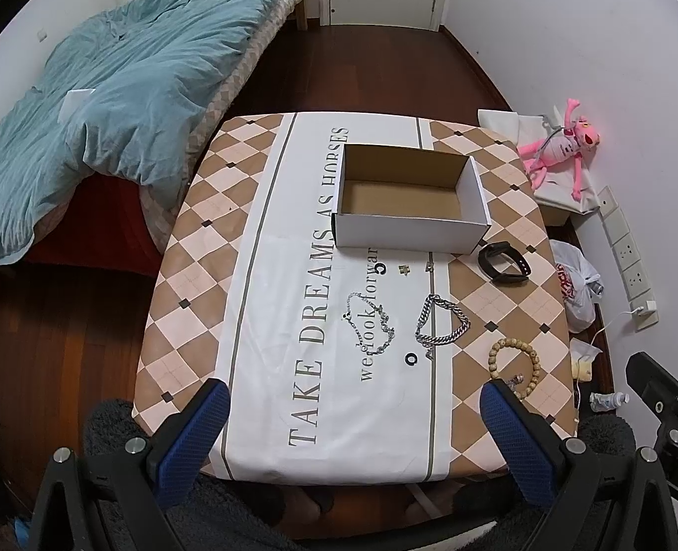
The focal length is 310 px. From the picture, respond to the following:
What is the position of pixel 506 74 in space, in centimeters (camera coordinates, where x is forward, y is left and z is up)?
(110.8, -81.7, 102.2)

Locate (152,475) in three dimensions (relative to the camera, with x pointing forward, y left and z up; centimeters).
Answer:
(5.7, 5.1, -5.2)

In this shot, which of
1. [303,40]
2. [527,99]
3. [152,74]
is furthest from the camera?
[303,40]

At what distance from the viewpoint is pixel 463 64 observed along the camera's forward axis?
1.520 meters

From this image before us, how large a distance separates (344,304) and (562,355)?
0.299 m

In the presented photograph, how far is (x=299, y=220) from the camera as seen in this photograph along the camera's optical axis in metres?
0.407

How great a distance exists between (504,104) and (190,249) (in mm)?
1561

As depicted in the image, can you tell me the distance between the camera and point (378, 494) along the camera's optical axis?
600 millimetres

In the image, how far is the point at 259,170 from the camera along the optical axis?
0.452m

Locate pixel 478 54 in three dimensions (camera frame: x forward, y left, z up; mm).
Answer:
(1350, -821, 1365)

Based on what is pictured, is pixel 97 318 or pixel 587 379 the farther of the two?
pixel 97 318

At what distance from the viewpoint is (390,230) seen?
1.136 feet

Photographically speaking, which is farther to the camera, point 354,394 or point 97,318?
point 97,318

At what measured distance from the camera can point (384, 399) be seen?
1.003 feet

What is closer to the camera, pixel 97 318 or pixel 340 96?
pixel 97 318

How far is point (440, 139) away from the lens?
0.484 m

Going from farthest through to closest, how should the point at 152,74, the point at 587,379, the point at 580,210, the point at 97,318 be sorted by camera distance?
the point at 97,318
the point at 580,210
the point at 587,379
the point at 152,74

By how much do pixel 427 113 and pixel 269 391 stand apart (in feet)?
4.455

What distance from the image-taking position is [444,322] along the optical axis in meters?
0.342

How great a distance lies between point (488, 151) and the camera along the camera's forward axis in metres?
0.474

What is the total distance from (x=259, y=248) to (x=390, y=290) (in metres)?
0.176

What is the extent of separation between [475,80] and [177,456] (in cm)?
202.3

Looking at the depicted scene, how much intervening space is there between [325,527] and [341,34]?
2634mm
